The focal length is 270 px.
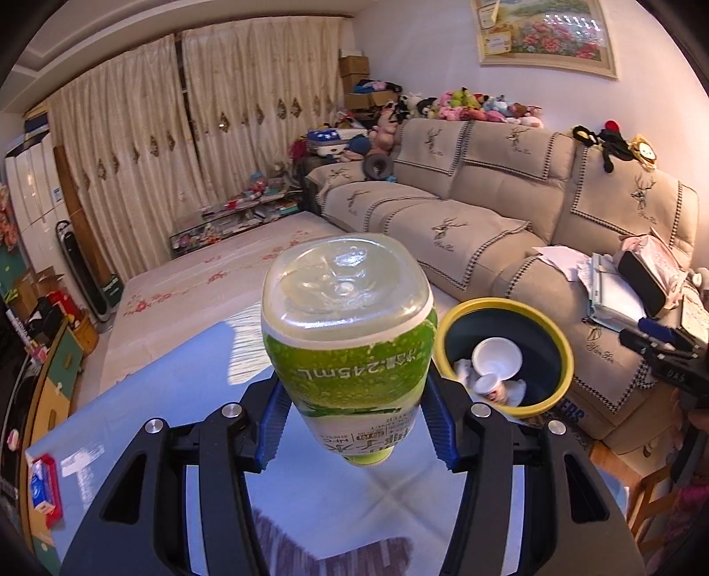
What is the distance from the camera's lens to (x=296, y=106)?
7.189ft

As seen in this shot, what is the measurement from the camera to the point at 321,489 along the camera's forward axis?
194mm

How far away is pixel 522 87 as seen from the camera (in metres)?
1.08

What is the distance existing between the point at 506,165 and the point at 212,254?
2.09 m

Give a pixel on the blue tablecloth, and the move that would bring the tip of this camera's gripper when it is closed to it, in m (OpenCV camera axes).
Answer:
(168, 389), offset (-0.233, 0.090, 0.143)

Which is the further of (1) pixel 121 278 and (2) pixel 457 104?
(1) pixel 121 278

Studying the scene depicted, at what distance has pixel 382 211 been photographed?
1.47 metres

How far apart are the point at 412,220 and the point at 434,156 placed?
29.12 inches

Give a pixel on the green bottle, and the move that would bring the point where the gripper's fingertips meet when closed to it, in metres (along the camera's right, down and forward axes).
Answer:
(347, 350), offset (-0.001, -0.020, -0.064)

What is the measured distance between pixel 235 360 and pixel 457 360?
15.19 inches

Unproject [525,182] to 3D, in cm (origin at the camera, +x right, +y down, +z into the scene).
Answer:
(92.7, -58.6, 115.6)

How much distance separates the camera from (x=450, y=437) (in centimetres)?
6.4

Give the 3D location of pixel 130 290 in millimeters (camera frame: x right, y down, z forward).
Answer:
(-1788, -9, 1662)

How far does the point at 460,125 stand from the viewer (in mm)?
1466

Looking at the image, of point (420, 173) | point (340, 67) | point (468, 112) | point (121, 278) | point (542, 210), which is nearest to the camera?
point (542, 210)

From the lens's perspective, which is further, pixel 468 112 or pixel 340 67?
pixel 340 67

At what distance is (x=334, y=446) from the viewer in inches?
3.99

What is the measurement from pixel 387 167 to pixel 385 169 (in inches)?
1.08

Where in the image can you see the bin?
(551,389)

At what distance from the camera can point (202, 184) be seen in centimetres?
221.4
